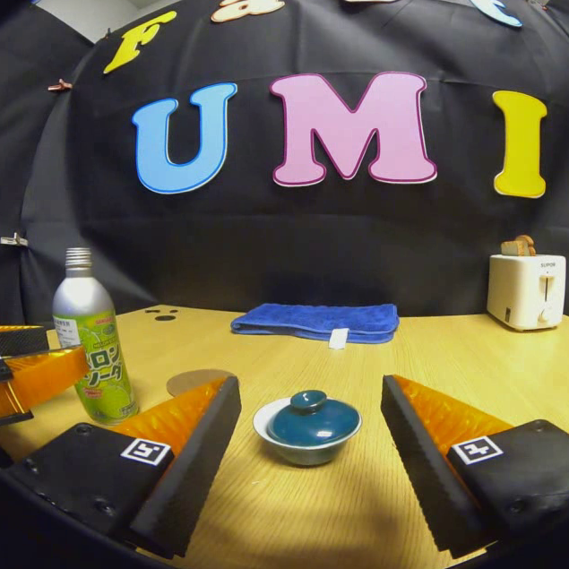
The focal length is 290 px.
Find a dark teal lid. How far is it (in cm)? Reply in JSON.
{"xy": [314, 418], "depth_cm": 17.7}
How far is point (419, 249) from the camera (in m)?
0.654
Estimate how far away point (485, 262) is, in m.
0.628
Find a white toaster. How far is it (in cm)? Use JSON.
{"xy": [526, 290], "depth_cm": 44.2}
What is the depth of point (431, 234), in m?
0.638
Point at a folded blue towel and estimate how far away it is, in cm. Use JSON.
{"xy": [316, 321], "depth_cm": 61.9}
